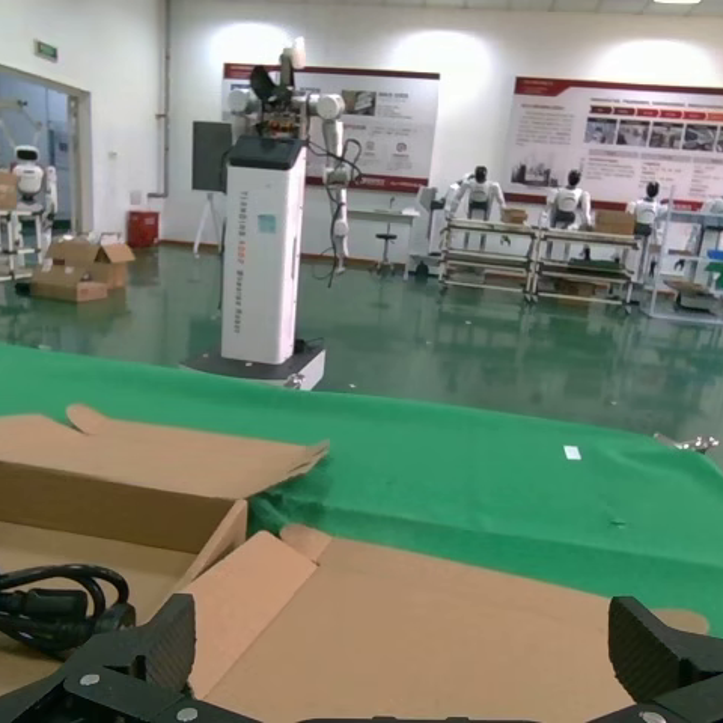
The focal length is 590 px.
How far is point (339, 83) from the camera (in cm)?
628.7
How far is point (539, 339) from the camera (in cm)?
459.5
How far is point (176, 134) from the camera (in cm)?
683.6
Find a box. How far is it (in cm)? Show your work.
Position in the image: (610, 222)
Edge pixels: (595, 220), (634, 224)
Span in pixels = sqrt((634 - 595)^2 + (224 - 220)^2) = 39 px
Physical span ≈ 36.8 cm
Distance from the camera = focal length * physical span / span in pixels = 590 * 36.8 / 39 = 556.7 cm
